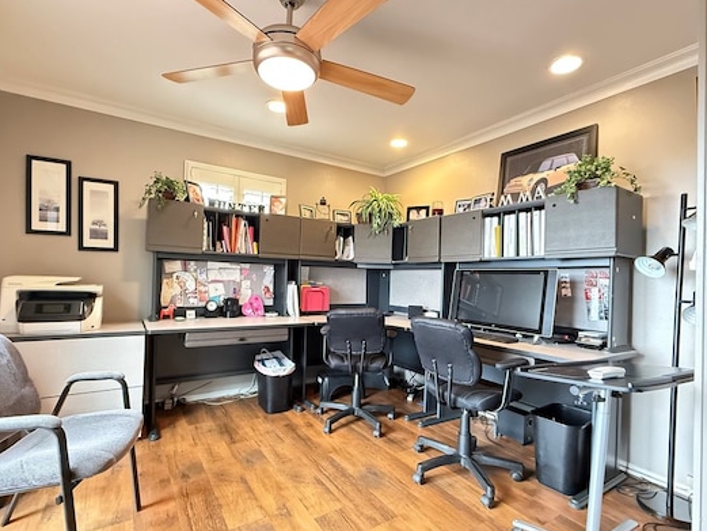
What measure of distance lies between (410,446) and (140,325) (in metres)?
2.22

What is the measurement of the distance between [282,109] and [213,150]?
0.89m

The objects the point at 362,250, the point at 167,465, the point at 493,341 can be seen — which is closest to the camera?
the point at 167,465

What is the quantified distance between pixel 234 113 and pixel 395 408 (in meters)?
2.96

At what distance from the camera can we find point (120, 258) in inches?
112

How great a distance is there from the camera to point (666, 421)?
82.5 inches

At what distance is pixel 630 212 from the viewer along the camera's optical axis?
7.19 feet

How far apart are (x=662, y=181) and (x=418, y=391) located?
2.54 metres

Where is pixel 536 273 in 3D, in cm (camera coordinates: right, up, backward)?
(136, -7, -261)

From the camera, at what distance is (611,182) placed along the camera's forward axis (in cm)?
226

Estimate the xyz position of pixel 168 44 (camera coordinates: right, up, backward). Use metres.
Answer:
(-1.12, 1.33, -2.08)

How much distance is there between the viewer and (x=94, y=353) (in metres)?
2.16

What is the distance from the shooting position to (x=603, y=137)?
2516 mm

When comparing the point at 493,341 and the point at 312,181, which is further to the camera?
the point at 312,181

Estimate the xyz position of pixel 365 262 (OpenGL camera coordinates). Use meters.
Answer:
(0.12, 0.02, -3.65)

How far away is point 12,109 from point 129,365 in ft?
6.85

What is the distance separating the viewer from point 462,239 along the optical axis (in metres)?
2.98

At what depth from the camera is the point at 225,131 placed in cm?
330

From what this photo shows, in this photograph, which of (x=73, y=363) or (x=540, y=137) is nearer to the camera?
(x=73, y=363)

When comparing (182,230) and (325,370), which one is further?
(325,370)

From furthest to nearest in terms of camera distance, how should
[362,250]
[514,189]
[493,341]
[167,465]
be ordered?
[362,250], [514,189], [493,341], [167,465]

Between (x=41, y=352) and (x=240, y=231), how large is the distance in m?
1.67

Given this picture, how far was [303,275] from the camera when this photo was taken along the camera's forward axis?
12.2 ft
